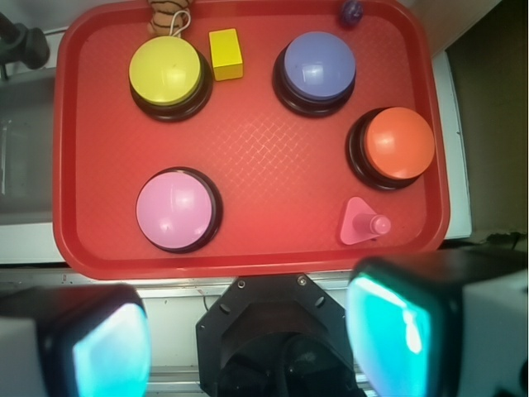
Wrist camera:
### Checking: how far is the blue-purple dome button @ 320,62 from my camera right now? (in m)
0.255

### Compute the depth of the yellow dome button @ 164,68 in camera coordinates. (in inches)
9.7

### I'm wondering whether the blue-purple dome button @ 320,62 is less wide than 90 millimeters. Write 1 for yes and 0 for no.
1

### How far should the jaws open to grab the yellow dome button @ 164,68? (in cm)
6.8

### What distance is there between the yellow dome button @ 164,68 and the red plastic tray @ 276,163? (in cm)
14.1

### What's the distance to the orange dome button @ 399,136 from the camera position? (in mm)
248

